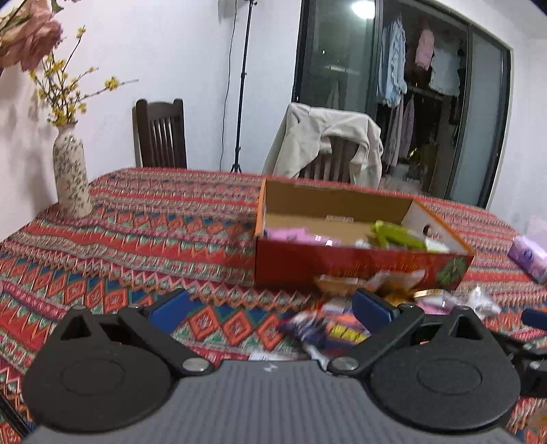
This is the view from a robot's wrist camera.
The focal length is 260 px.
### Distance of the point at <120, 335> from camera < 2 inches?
Nope.

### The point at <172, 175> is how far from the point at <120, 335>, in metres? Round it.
0.65

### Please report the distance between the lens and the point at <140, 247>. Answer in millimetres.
349

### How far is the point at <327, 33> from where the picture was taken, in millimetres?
1592

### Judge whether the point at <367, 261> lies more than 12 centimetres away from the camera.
Yep.

